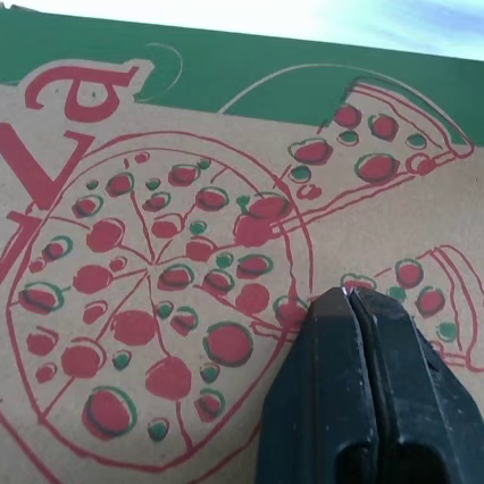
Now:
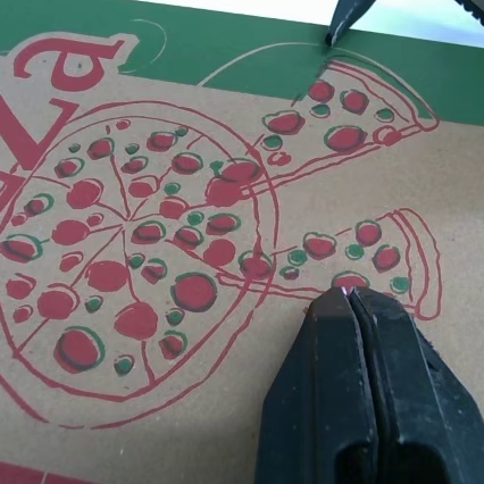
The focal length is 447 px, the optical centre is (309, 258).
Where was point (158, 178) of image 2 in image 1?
[182, 217]
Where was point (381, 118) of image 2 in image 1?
[412, 145]
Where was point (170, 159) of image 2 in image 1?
[194, 195]
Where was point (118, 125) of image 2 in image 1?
[137, 158]
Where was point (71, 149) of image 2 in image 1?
[88, 186]
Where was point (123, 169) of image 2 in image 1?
[144, 207]
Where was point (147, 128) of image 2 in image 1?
[167, 161]
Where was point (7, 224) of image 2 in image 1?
[25, 271]
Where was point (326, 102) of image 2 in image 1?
[354, 128]
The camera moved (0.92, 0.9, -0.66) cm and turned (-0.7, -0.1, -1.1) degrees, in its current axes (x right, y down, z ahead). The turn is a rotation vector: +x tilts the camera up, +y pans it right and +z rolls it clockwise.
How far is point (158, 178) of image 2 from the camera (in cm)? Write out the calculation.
Same point in image 1: (182, 217)
Lens distortion: small
With the camera's turn undone = (182, 217) rotated by (0.7, 0.1, 1.1) degrees = (184, 209)
Parallax in y = 209 - 178 = 31 px
Pixels from centre = 209 - 258 = -49 px
Depth = (focal length * move down - pixels from centre * move ahead) / parallax = (447 * 0.9 - (-49) * (-0.66)) / 31 = (402.3 - 32.34) / 31 = 369.96 / 31 = 11.9 cm
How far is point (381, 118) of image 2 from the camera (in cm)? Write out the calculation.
Same point in image 1: (412, 145)
Lens distortion: small
With the camera's turn undone = (412, 145) rotated by (0.7, 0.1, 1.1) degrees = (415, 141)
Parallax in x = 415 - 381 = 34 px
Pixels from centre = 415 - 309 = 106 px
Depth = (focal length * move right - pixels from centre * move ahead) / parallax = (447 * 0.92 - 106 * (-0.66)) / 34 = (411.24 - (-69.96)) / 34 = 481.2 / 34 = 14.2 cm
